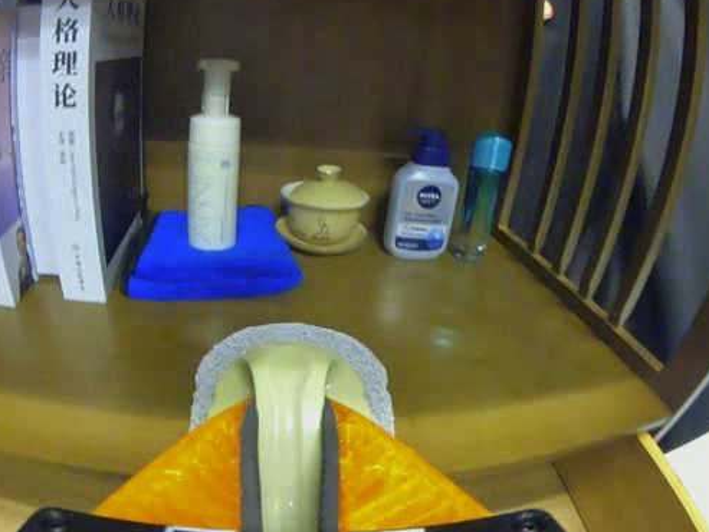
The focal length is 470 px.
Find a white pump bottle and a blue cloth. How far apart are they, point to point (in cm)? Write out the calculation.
White pump bottle: pixel (212, 124), depth: about 36.6 cm
Blue cloth: pixel (180, 272), depth: about 34.8 cm
Offset across the image: about 13.5 cm
Depth offset = 36.6 - 34.8 = 1.8 cm
Distance = sqrt(offset across the image^2 + depth offset^2) = sqrt(13.5^2 + 1.8^2) = 13.6 cm
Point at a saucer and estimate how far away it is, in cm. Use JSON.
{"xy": [358, 236], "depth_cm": 44.3}
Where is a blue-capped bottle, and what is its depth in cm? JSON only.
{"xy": [493, 145], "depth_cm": 39.5}
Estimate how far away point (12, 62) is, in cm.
26.7
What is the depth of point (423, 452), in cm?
21.7
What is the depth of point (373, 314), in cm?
34.9
